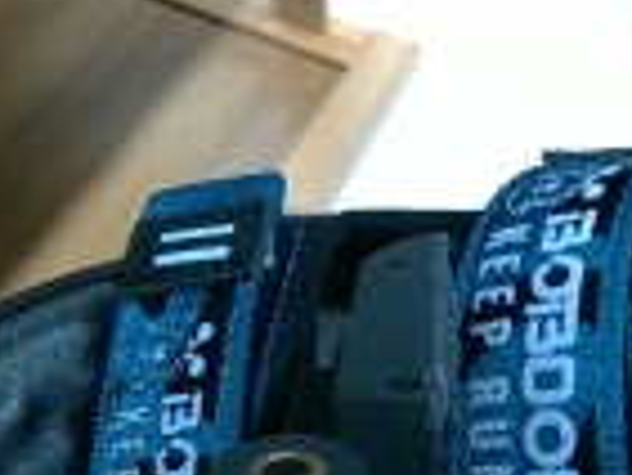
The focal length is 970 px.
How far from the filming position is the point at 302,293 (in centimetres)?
11.0

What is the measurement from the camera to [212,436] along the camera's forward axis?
95 mm

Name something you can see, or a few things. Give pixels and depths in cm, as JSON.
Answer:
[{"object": "shoe", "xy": [571, 454], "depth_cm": 8.2}]

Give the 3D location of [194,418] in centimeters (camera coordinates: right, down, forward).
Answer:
(-1.1, 1.8, 9.6)

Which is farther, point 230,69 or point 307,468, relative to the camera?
point 230,69

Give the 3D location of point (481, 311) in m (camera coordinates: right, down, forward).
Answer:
(0.016, 0.007, 0.091)

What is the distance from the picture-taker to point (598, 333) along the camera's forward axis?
8.4cm

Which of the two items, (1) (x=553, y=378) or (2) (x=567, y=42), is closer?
(1) (x=553, y=378)

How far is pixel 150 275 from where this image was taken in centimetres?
10.4

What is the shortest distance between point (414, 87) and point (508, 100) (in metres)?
0.04

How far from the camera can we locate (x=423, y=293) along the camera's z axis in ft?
0.30

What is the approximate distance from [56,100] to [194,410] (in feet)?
0.89

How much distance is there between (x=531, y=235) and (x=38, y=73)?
0.29 m

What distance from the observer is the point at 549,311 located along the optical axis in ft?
0.28

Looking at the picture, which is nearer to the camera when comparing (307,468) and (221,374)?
(307,468)

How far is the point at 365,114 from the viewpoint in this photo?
0.34 m

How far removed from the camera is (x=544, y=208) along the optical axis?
0.09 m

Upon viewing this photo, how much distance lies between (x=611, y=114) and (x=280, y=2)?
0.13 meters
